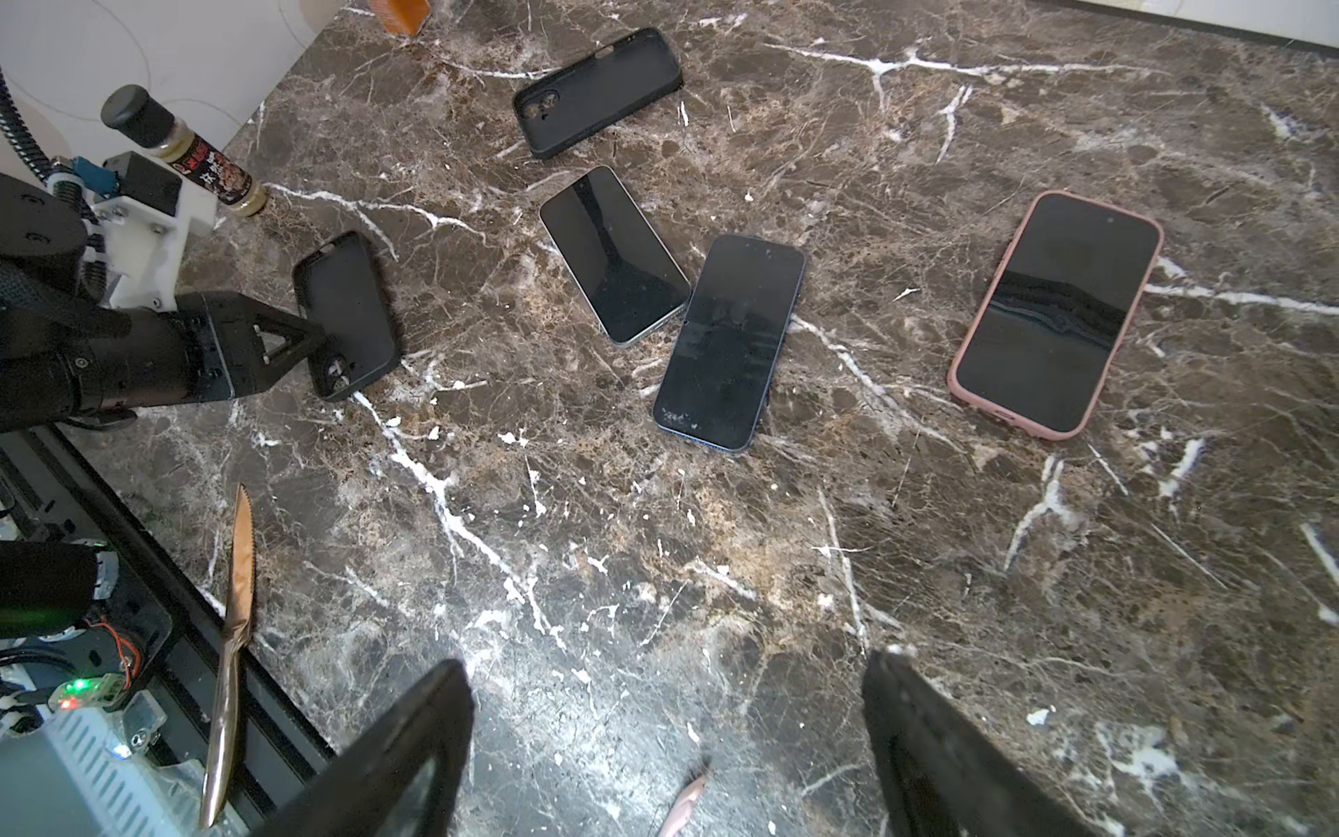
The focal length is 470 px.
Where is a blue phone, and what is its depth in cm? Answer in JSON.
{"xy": [727, 342], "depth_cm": 32.2}
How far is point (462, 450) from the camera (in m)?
0.348
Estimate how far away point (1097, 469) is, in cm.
26.7
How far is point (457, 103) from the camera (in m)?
0.460
